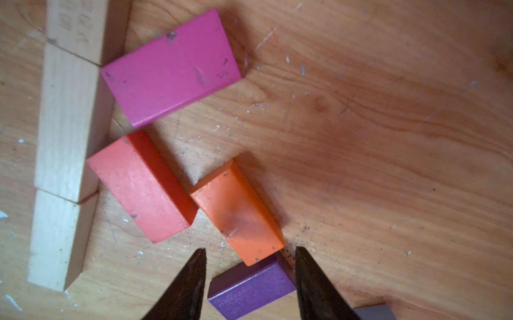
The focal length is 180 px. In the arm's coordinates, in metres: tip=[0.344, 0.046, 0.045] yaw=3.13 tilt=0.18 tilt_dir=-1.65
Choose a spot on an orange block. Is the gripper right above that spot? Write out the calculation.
Orange block: at (236, 211)
Where the gripper would land: (252, 234)
Gap right in the picture ≈ -0.010 m
Gap up in the picture ≈ 0.015 m
Picture right, in the arm's axes = (cos(yaw), sin(yaw)) = (cos(3.13), sin(3.13)) = (-1.000, 0.012)
Picture up, in the arm's axes = (-sin(yaw), cos(yaw)) = (-0.012, -1.000)
Move = gap right × picture right + gap up × picture up = -0.010 × (-1.000, 0.012) + 0.015 × (-0.012, -1.000) = (0.010, -0.015) m
New position = tip + move = (0.344, 0.046) + (0.010, -0.015) = (0.354, 0.031) m
Distance to move = √(0.010² + (-0.015)²) = 0.018 m
Lined up (within 0.02 m)? 0.018 < 0.02, so yes
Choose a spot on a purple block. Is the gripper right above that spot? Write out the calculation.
Purple block: at (250, 287)
Where the gripper would land: (252, 234)
Gap right in the picture ≈ -0.001 m
Gap up in the picture ≈ -0.044 m
Picture right, in the arm's axes = (cos(yaw), sin(yaw)) = (cos(3.13), sin(3.13)) = (-1.000, 0.012)
Picture up, in the arm's axes = (-sin(yaw), cos(yaw)) = (-0.012, -1.000)
Move = gap right × picture right + gap up × picture up = -0.001 × (-1.000, 0.012) + (-0.044) × (-0.012, -1.000) = (0.002, 0.044) m
New position = tip + move = (0.344, 0.046) + (0.002, 0.044) = (0.346, 0.090) m
Distance to move = √(0.002² + 0.044²) = 0.044 m
Lined up (within 0.02 m)? 0.044 ≥ 0.02, so no
